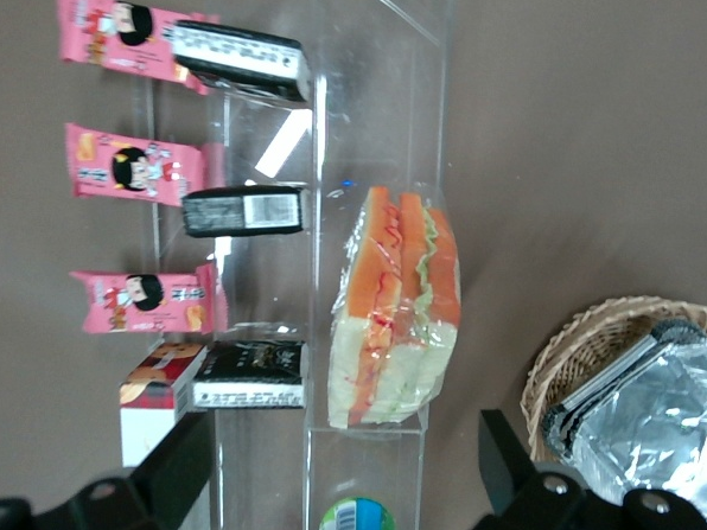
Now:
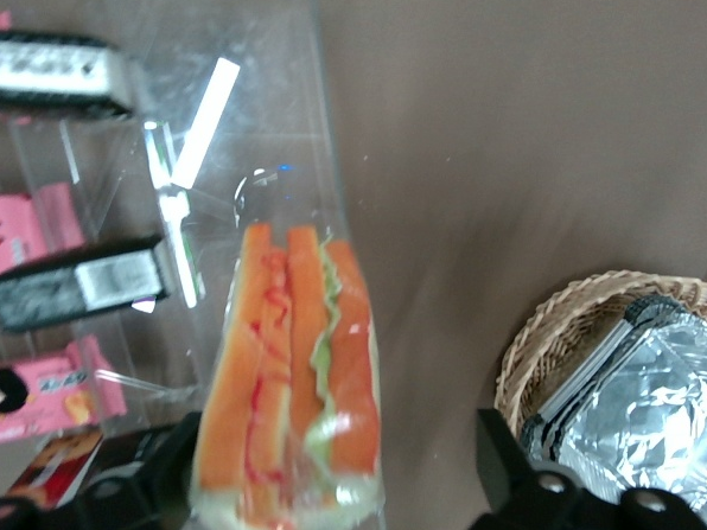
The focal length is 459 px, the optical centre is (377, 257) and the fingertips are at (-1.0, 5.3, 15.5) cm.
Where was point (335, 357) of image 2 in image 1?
[432, 270]
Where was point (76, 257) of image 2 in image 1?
[245, 190]
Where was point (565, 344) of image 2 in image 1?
[594, 355]
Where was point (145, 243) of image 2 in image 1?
[293, 189]
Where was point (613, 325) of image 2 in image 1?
[640, 339]
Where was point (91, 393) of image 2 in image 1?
[206, 309]
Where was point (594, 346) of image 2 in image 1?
[620, 355]
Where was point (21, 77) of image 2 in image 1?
[245, 60]
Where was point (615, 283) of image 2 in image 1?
[646, 303]
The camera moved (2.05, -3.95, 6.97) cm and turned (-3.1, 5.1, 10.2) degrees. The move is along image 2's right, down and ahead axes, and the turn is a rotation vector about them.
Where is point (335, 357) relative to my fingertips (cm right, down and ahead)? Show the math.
In image 1: (432, 270)
Lens distortion: small
Without the rotation = (432, 270) rotated by (3.1, -5.1, -10.2) degrees = (390, 239)
Parallax in y = 239 - 357 = -118 px
Pixels from centre = 239 - 257 = -18 px
Depth = (focal length · move down - pixels from centre · move ahead) / parallax = (459 · (-3.95) - (-18) · 6.97) / (-118) = (-1813.05 - (-125.46)) / (-118) = -1687.59 / (-118) = 14.3 cm
Right of the camera = (x - centre x) · depth / focal length = (335 - 377) · 14.3 / 459 = -1.3 cm
Down from the camera = (y - centre y) · depth / focal length = (357 - 257) · 14.3 / 459 = 3.1 cm
Offset = (right, down, depth) - fingertips = (-1.3, 3.1, 14.3) - (-1.0, 5.3, 15.5) = (-0.3, -2.2, -1.2) cm
Would the fingertips close on that exact spot? no
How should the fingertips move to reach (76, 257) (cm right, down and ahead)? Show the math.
In image 1: (245, 190)
Lens distortion: small
Without the rotation = (245, 190) rotated by (3.1, -5.1, -10.2) degrees = (186, 191)
Parallax in x = 186 - 76 = 110 px
Pixels from centre = 186 - 377 = -191 px
Depth = (focal length · move right - pixels from centre · move ahead) / parallax = (459 · 2.05 - (-191) · 6.97) / 110 = (940.95 - (-1331.27)) / 110 = 2272.22 / 110 = 20.7 cm
Right of the camera ≈ -13.8 cm
Down from the camera ≈ 0.0 cm
Offset = (right, down, depth) - fingertips = (-13.8, 0.0, 20.7) - (-1.0, 5.3, 15.5) = (-12.8, -5.3, 5.2) cm
Would the fingertips close on that exact spot? no
